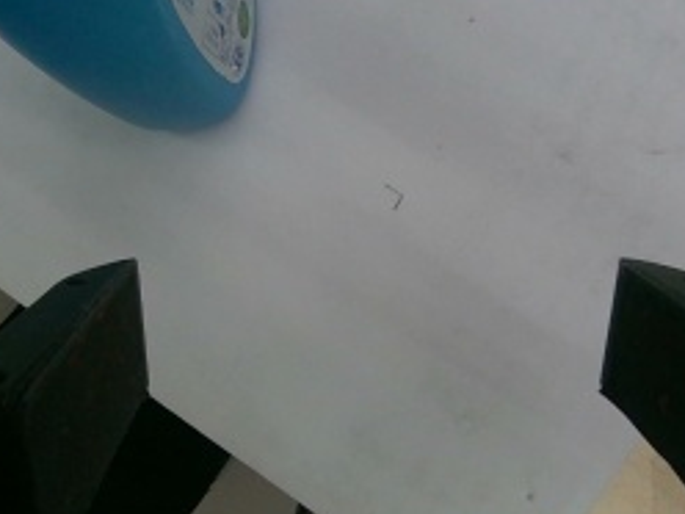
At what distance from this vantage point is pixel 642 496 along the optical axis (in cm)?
20.6

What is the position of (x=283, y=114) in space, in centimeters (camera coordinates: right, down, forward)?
(-2.0, -4.7, 19.8)

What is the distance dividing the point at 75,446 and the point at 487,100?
0.526 ft

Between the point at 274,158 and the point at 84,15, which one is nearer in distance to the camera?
the point at 84,15

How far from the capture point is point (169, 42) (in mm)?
137

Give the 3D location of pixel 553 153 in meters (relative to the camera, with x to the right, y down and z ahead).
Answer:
(0.066, -0.032, 0.190)

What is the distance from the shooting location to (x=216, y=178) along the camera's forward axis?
20.0cm

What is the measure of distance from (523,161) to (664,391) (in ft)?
0.377

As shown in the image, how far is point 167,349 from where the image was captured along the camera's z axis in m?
0.202

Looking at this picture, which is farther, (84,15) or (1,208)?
(1,208)

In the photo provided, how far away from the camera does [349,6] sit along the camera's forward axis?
0.644 ft

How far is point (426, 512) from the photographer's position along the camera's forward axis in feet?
0.637

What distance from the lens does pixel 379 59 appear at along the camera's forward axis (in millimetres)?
195

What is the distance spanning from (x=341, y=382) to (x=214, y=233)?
6.5 cm

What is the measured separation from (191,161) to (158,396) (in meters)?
0.081

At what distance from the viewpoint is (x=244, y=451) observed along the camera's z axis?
0.656ft

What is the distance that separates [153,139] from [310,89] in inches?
2.21

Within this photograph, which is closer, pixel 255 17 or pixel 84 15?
pixel 84 15

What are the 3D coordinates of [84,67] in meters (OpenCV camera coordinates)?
(-0.059, -0.043, 0.134)

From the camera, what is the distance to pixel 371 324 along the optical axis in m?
0.196
